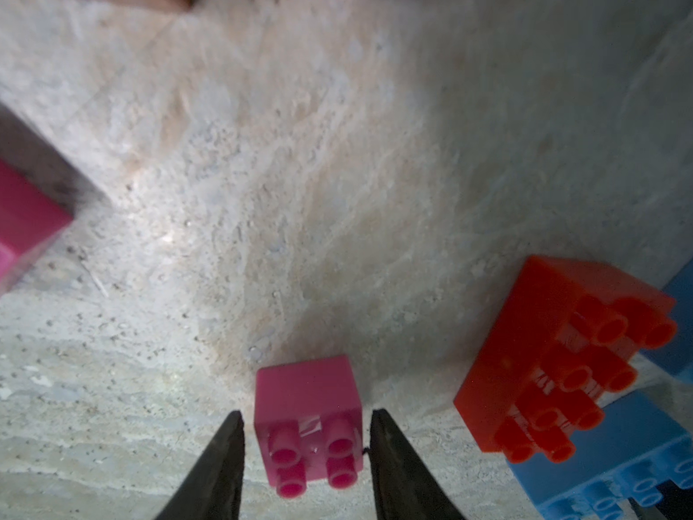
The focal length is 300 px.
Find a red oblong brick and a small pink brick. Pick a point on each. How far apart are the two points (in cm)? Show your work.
Red oblong brick: at (551, 342), depth ≈ 8.4 cm
Small pink brick: at (306, 391), depth ≈ 8.9 cm
Difference across the image ≈ 7.0 cm
Depth difference = 8.9 - 8.4 = 0.5 cm
Straight-line distance = sqrt(difference across the image^2 + depth difference^2) = sqrt(7.0^2 + 0.5^2) = 7.0 cm
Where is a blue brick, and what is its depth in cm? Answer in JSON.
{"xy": [628, 454], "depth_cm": 12.1}
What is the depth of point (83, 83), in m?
0.061
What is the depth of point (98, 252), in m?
0.076
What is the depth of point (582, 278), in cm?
8.3
